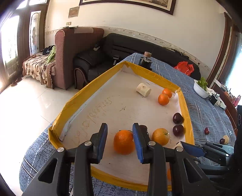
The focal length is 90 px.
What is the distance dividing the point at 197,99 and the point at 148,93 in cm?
32.8

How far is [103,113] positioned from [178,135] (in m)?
0.17

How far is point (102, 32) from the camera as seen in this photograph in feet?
4.44

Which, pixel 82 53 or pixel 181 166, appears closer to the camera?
pixel 181 166

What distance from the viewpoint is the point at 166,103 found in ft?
0.78

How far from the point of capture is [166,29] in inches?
43.90

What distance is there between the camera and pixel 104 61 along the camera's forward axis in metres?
1.35

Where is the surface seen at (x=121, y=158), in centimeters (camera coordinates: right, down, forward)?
(0.1, 8.7, 12.3)

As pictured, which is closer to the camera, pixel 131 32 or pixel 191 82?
pixel 191 82

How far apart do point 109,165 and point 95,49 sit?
156.5cm

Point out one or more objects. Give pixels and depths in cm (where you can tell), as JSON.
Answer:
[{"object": "plum", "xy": [143, 128]}, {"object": "orange", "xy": [124, 142], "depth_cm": 11.3}]

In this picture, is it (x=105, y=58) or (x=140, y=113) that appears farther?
(x=105, y=58)

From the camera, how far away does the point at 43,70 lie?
1.04m

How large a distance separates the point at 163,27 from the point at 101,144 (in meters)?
1.87

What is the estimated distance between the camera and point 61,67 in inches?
38.95

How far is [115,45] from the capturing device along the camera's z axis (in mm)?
1360

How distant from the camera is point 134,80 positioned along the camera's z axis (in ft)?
0.98

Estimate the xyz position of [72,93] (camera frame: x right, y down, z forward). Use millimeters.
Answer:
(-718, -123, 1251)
